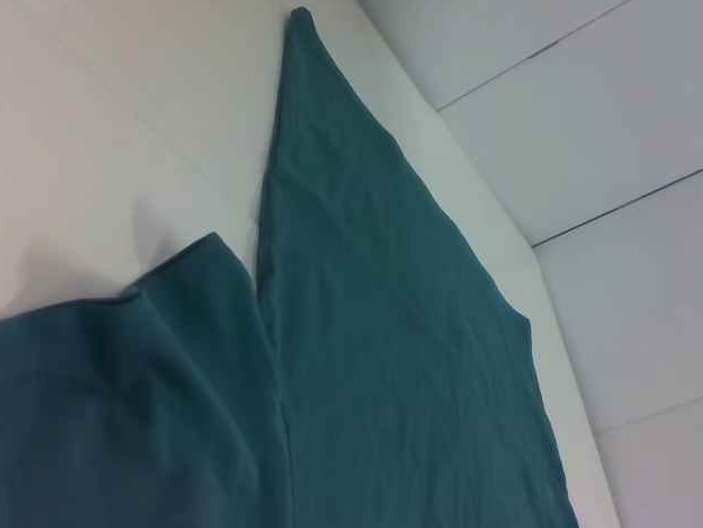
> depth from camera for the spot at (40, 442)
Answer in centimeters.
Depth: 22.5 cm.
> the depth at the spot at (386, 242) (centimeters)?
I'd say 59.4 cm.
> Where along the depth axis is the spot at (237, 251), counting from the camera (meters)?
0.384 m.
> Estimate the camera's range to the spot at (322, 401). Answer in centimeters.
About 37.4 cm from the camera.
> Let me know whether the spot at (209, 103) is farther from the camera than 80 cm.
no
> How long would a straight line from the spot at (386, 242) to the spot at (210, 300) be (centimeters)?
Somewhere around 28.3 cm.
